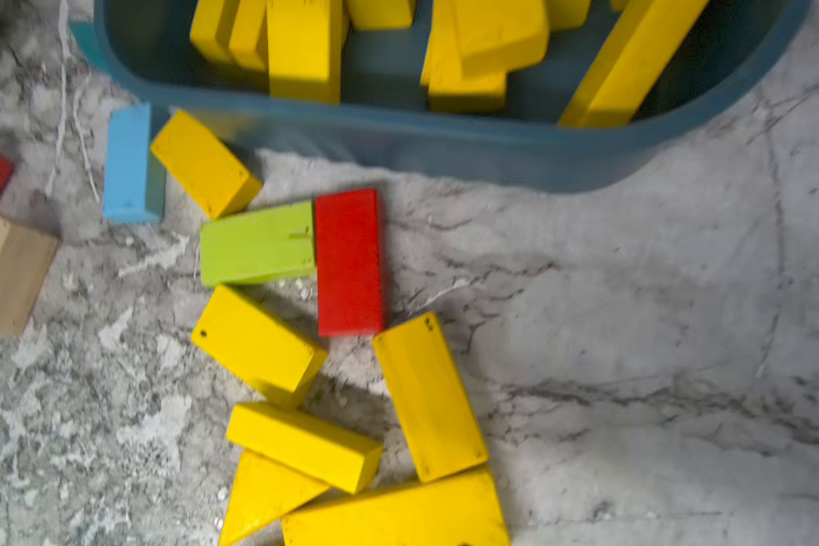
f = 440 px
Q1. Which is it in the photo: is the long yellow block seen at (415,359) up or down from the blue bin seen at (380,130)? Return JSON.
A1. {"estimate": "down"}

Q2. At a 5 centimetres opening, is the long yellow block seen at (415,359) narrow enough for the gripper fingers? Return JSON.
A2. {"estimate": true}

